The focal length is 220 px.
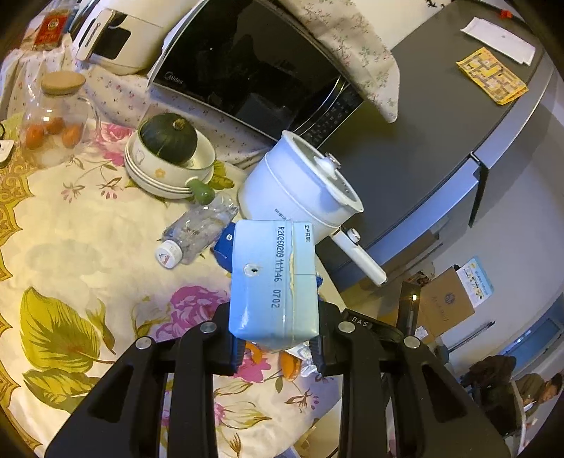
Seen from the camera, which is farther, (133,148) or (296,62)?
(296,62)

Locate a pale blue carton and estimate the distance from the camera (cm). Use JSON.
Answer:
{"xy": [273, 278], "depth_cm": 8.4}

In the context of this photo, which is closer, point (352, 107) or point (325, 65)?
point (325, 65)

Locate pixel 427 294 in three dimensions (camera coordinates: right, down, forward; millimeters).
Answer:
(897, 363, 1033)

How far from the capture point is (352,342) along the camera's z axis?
6.9cm

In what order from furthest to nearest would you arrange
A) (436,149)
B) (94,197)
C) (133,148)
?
(436,149), (133,148), (94,197)

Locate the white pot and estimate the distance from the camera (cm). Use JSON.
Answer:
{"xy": [300, 190], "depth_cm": 36.5}

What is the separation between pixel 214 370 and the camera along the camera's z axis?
0.067 m

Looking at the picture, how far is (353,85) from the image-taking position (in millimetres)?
413

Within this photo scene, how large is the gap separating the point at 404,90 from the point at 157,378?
87.5 centimetres

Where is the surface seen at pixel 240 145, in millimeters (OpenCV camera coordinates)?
(-96, -230, 532)

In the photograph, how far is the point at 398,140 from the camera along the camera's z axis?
1.818 feet

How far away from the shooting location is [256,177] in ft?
1.374

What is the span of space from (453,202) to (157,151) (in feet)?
2.140

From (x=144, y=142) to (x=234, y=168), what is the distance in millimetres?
304

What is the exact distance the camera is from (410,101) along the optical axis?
522 millimetres

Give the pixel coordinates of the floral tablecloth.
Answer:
(71, 254)

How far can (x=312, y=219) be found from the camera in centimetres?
39.0

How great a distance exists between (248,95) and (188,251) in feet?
1.109

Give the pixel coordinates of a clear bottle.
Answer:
(197, 234)

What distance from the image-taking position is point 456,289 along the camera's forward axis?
0.904 meters
